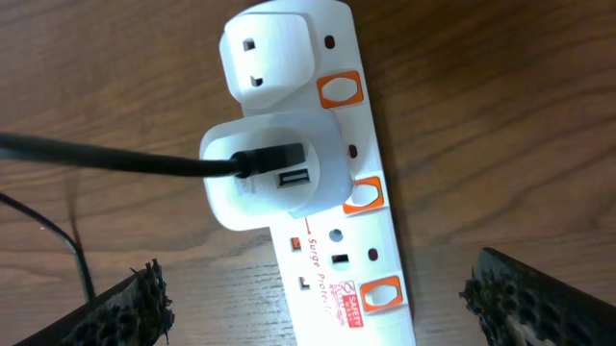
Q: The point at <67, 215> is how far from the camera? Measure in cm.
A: 23.7
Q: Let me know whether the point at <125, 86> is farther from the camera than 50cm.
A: No.
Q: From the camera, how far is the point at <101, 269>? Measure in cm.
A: 23.7
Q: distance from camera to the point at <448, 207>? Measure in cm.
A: 17.5
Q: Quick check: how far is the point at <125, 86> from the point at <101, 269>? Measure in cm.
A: 14.0
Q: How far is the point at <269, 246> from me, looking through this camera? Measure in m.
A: 0.202
